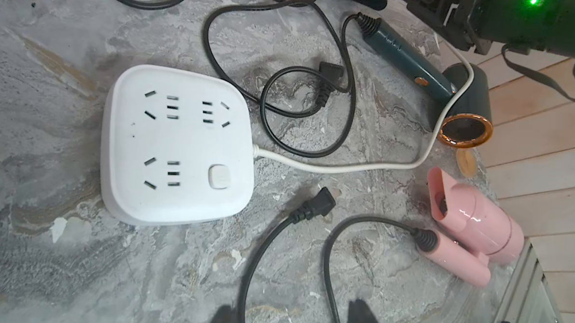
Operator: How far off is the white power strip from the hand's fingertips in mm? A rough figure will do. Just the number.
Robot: 144
